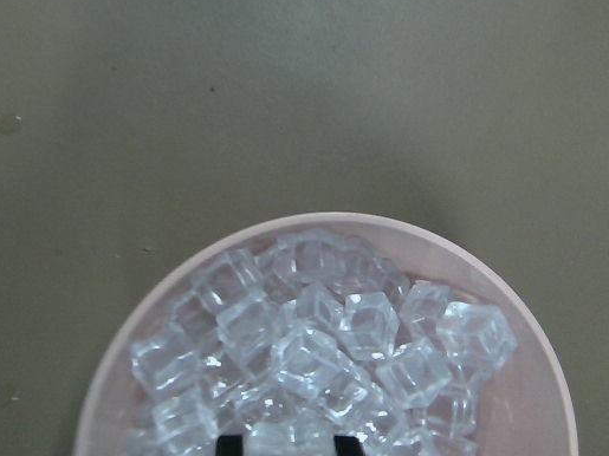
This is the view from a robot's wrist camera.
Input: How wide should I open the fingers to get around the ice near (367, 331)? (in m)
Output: 0.026 m
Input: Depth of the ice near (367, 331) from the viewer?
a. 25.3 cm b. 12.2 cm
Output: a.
